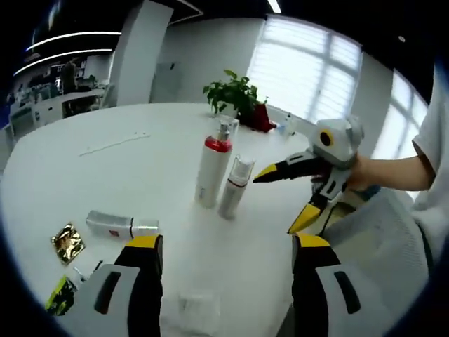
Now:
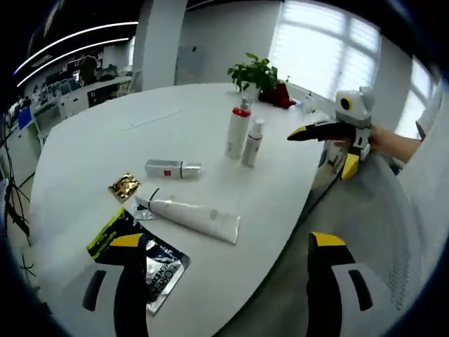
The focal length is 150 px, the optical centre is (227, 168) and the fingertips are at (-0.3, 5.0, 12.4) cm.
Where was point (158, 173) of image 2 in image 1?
[104, 232]
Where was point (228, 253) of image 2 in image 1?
out of view
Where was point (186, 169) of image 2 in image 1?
[138, 229]
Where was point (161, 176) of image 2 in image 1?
[107, 236]
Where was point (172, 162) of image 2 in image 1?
[119, 219]
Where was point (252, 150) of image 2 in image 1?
[233, 199]
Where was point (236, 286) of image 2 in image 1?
out of view
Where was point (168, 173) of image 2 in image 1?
[115, 234]
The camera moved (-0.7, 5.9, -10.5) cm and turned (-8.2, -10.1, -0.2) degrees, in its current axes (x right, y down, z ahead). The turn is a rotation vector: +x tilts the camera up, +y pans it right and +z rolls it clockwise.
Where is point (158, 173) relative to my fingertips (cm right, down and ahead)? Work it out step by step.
In image 1: (104, 232)
Lens distortion: too large to triangulate
Depth by eye ~ 29.5 cm
Right of the camera ~ -14.7 cm
Down from the camera ~ 1.1 cm
From the fingertips = (right, down, depth) - fingertips = (-14.7, 1.1, 29.5) - (-0.3, 5.0, 12.4) = (-14.4, -3.9, 17.1) cm
Would the fingertips close on that exact spot? no
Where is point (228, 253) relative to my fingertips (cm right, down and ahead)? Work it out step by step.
In image 1: out of view, so can't triangulate
Depth by eye ~ 20.7 cm
Right of the camera ~ 0.1 cm
Down from the camera ~ 13.3 cm
From the fingertips = (right, down, depth) - fingertips = (0.1, 13.3, 20.7) - (-0.3, 5.0, 12.4) = (0.4, 8.3, 8.3) cm
Would the fingertips close on that exact spot? no
